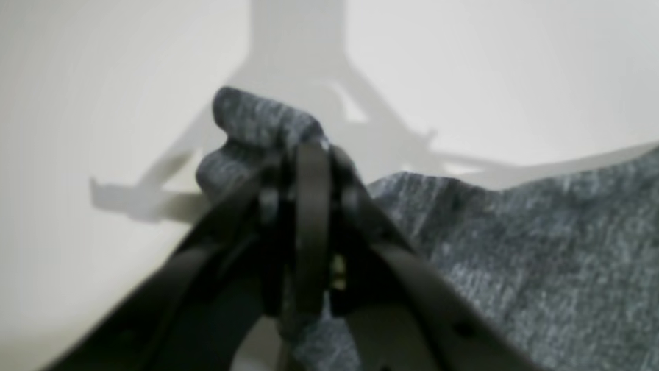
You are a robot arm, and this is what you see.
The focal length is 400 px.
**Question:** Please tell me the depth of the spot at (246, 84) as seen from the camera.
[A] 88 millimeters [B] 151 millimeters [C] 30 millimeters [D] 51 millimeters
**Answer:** B

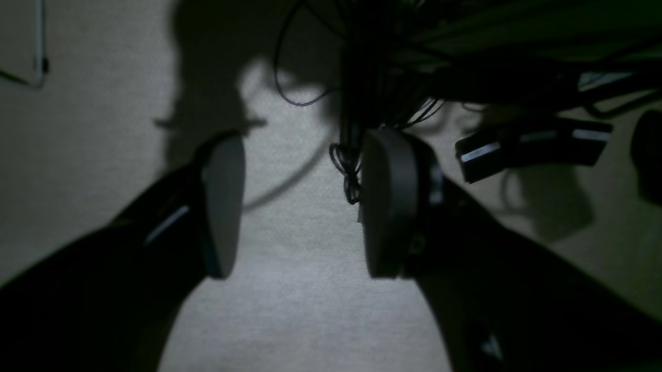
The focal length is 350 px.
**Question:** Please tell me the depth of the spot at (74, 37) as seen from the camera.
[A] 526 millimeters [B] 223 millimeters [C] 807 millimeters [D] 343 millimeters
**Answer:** B

